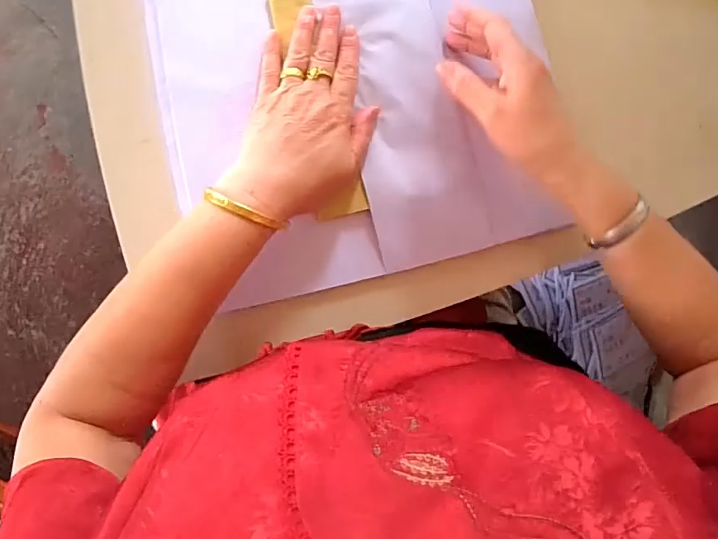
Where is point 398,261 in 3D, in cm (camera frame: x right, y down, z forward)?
(3.1, -0.6, 40.1)

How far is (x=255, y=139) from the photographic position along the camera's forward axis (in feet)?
1.140

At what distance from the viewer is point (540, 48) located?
38.4 centimetres

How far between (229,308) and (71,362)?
0.135 m

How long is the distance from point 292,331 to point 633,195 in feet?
0.917

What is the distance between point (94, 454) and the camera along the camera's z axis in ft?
0.921

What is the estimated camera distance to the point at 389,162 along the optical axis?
0.388 meters

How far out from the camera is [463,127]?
393mm

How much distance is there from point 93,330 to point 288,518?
0.191 meters

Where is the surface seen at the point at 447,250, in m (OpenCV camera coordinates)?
(0.071, -0.014, 0.407)

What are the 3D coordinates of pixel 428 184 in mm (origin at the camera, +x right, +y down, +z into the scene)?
(55, -66, 395)

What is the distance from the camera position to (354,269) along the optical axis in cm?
40.0

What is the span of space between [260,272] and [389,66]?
0.192m

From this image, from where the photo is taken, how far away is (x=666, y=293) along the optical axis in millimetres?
324

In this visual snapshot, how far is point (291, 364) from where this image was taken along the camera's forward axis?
293mm

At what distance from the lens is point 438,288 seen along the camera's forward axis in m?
0.414

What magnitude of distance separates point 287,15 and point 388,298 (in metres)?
0.243
